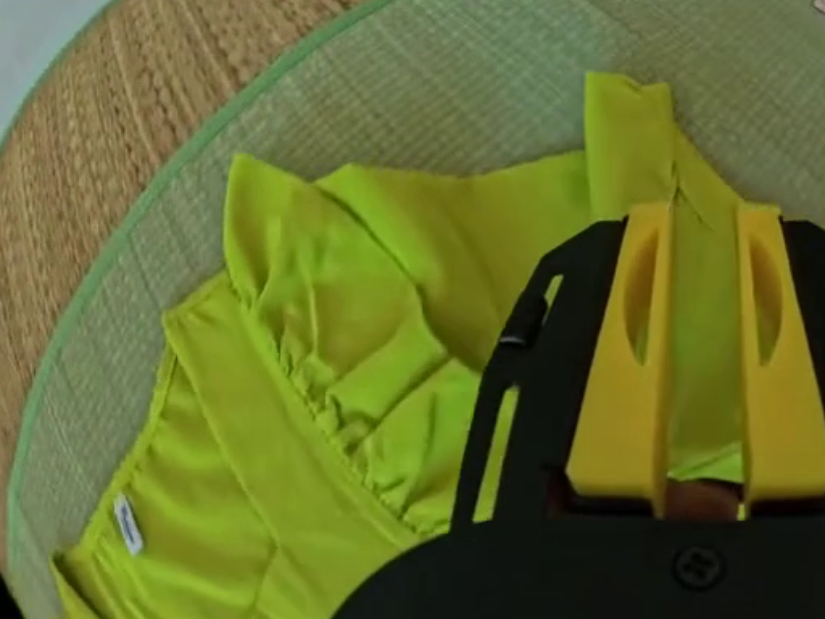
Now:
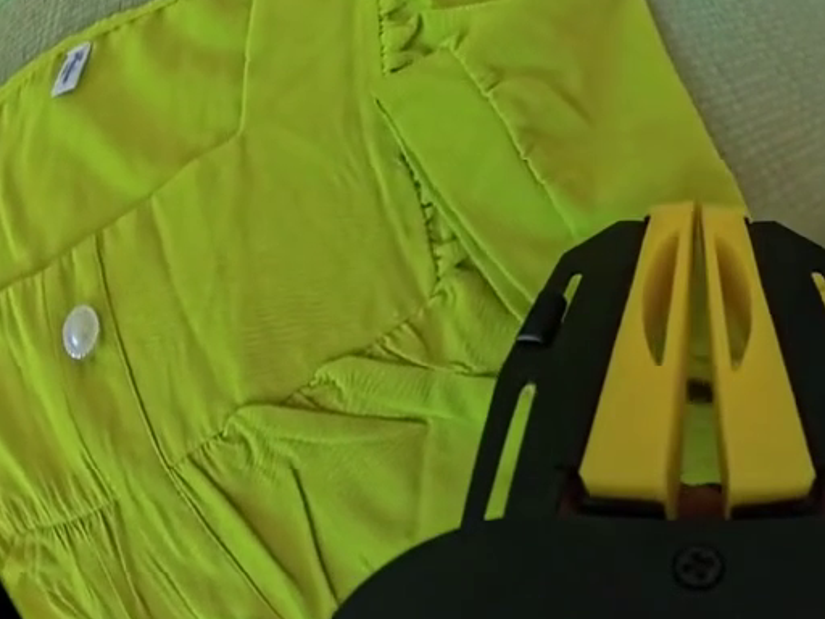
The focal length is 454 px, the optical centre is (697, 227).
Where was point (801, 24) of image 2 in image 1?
[720, 90]
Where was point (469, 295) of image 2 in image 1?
hidden
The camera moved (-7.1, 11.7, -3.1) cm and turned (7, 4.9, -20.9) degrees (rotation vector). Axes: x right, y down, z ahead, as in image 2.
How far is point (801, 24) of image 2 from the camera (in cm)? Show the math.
Match in image 1: (720, 90)
Lens distortion: too large to triangulate
Depth ~ 35.2 cm
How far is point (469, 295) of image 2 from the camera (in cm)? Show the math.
Match in image 1: hidden, so can't triangulate
Depth ~ 15.2 cm
